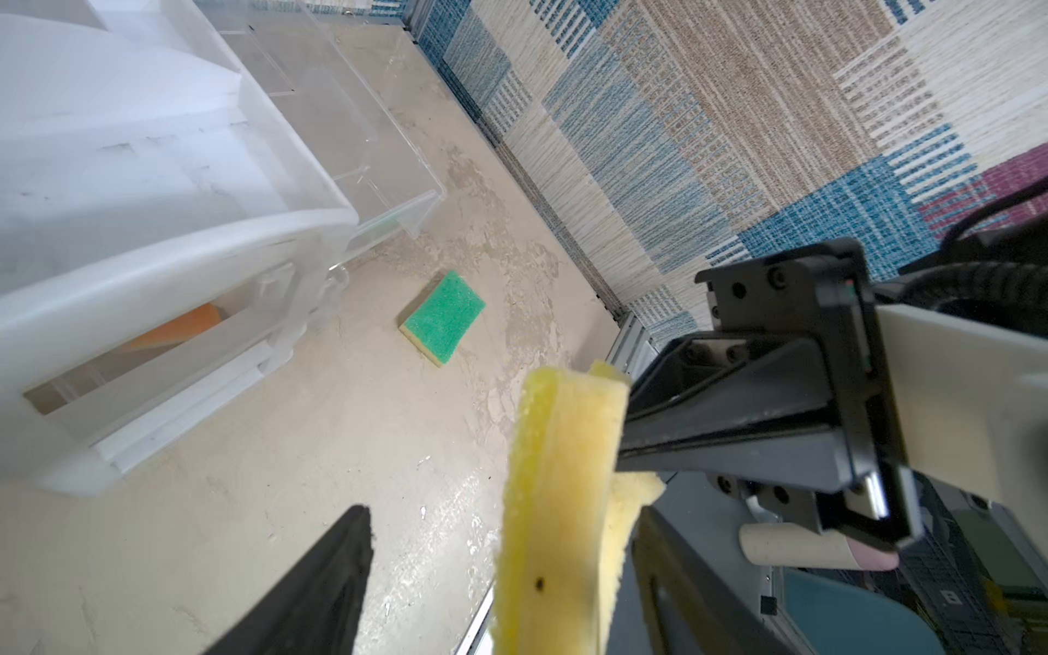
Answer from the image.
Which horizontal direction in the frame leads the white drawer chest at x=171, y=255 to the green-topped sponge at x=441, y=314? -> right
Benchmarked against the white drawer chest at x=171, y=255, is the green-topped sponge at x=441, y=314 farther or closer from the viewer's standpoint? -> farther
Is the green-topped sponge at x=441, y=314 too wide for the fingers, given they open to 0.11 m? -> no
